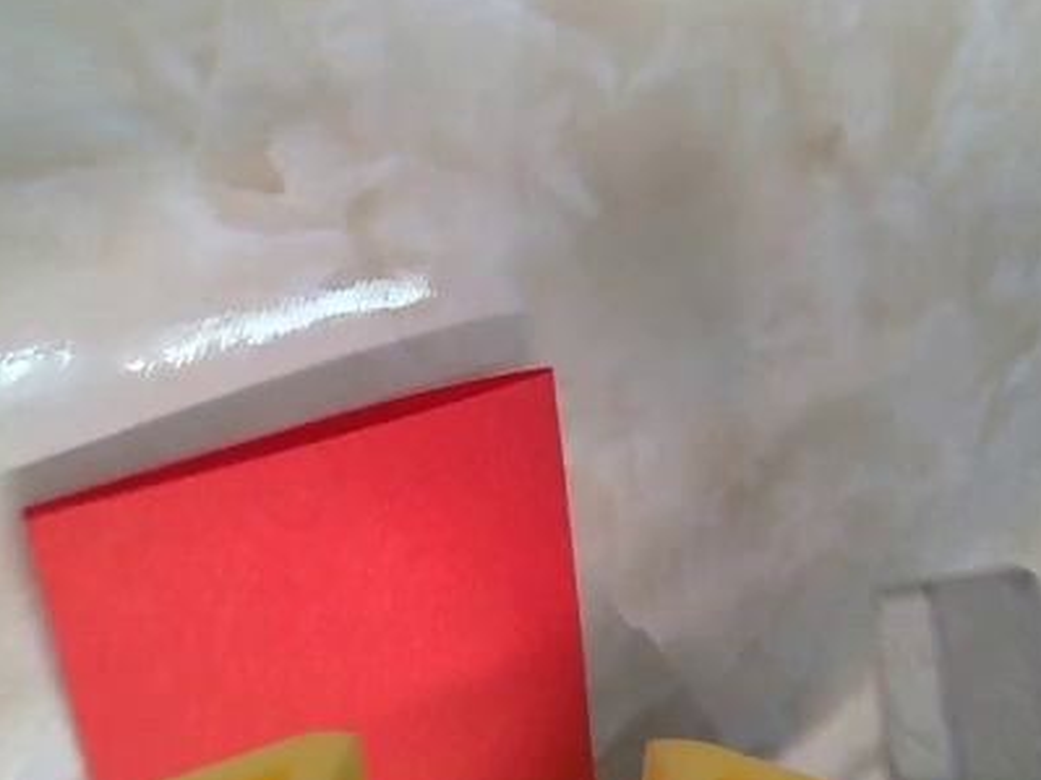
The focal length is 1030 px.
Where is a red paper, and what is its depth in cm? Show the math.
Pixel: (361, 572)
Endpoints: (83, 753), (578, 623)
Size in pixels = √((578 - 83)² + (753 - 623)²) = 512 px
Actual size ≈ 9.4 cm
Distance = focal length × actual size / size in pixels = 1030 × 9.4 / 512 = 18.9 cm
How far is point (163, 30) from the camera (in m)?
0.156
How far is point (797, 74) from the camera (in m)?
0.245
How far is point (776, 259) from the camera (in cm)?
24.6
